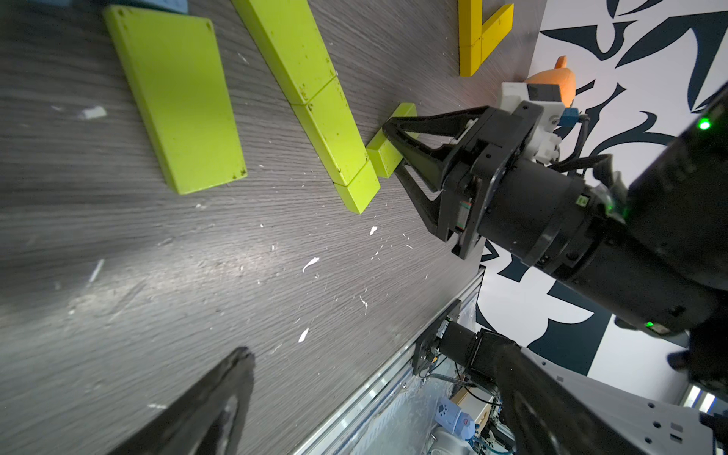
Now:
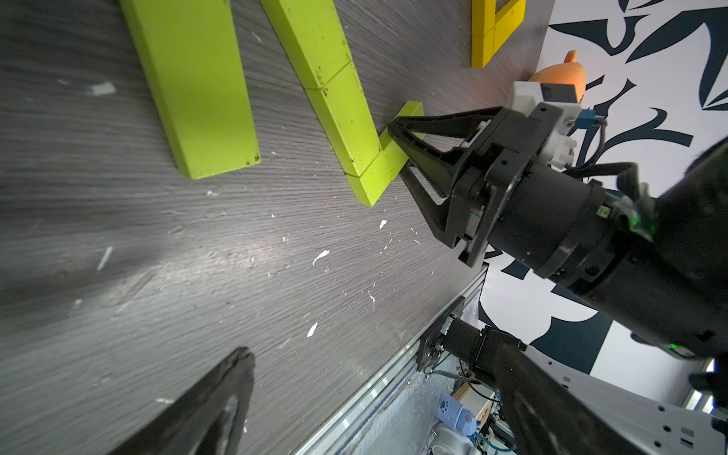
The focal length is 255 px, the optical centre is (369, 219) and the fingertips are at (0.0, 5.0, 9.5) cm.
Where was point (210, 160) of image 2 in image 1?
[198, 176]
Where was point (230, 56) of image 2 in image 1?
[215, 75]
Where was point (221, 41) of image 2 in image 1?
[206, 64]
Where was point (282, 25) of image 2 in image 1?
[266, 47]
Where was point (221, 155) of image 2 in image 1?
[208, 171]
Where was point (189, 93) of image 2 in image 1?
[177, 111]
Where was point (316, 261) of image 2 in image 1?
[305, 268]
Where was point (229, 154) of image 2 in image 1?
[216, 170]
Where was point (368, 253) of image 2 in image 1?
[359, 259]
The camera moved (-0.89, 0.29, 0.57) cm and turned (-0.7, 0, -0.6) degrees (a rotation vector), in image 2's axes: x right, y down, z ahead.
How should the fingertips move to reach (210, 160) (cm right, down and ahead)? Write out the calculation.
Same point in image 1: (198, 176)
Lens distortion: small
With the camera's turn undone = (198, 176) rotated by (0.7, 0, 0.6) degrees = (198, 171)
Disparity in x = 198 − 210 = -12 px
Pixels from centre = 198 − 369 = -171 px
Depth = (focal length × move right − pixels from centre × move ahead) / disparity = (255 × (-0.89) − (-171) × 0.57) / (-12) = (-226.95 − (-97.47)) / (-12) = -129.48 / (-12) = 10.8 cm
Right of the camera ≈ -6.8 cm
Down from the camera ≈ -2.3 cm
Offset = (right, down, depth) − fingertips = (-6.8, -2.3, 10.8) − (0.0, 5.0, 9.5) = (-6.8, -7.3, 1.3) cm
Between the fingers? no
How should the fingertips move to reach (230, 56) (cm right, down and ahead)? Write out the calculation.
Same point in image 1: (215, 75)
Lens distortion: small
With the camera's turn undone = (215, 75) rotated by (0.7, 0, 0.6) degrees = (215, 69)
Disparity in x = 215 − 230 = -15 px
Pixels from centre = 215 − 369 = -154 px
Depth = (focal length × move right − pixels from centre × move ahead) / disparity = (255 × (-0.89) − (-154) × 0.57) / (-15) = (-226.95 − (-87.78)) / (-15) = -139.17 / (-15) = 9.3 cm
Right of the camera ≈ -5.1 cm
Down from the camera ≈ -5.5 cm
Offset = (right, down, depth) − fingertips = (-5.1, -5.5, 9.3) − (0.0, 5.0, 9.5) = (-5.1, -10.5, -0.2) cm
Between the fingers? no
